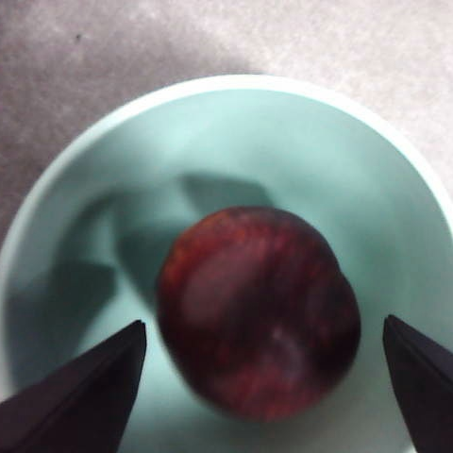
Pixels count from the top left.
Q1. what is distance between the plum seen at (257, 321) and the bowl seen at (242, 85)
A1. 5.8 centimeters

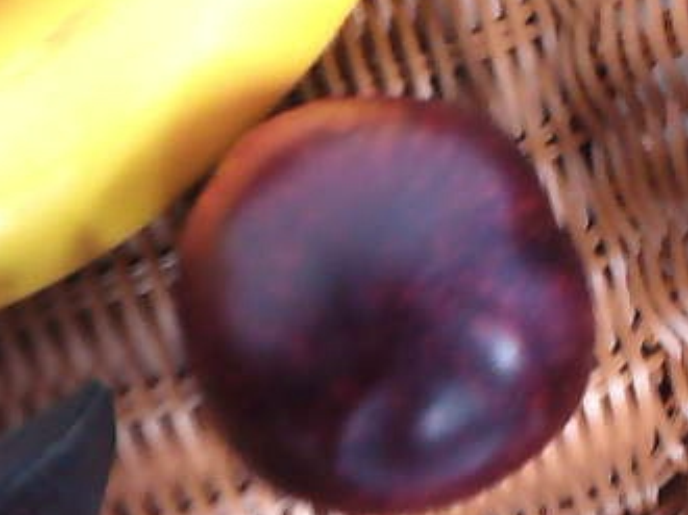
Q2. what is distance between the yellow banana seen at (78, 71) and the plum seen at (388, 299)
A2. 5.5 centimeters

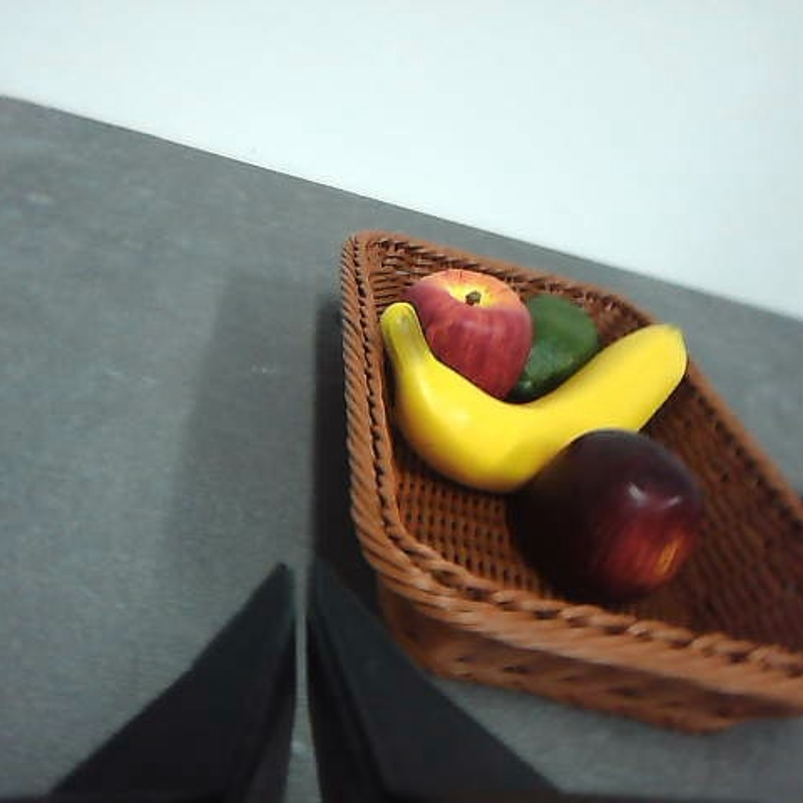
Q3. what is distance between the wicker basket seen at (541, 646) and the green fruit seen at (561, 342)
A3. 21.9 centimeters

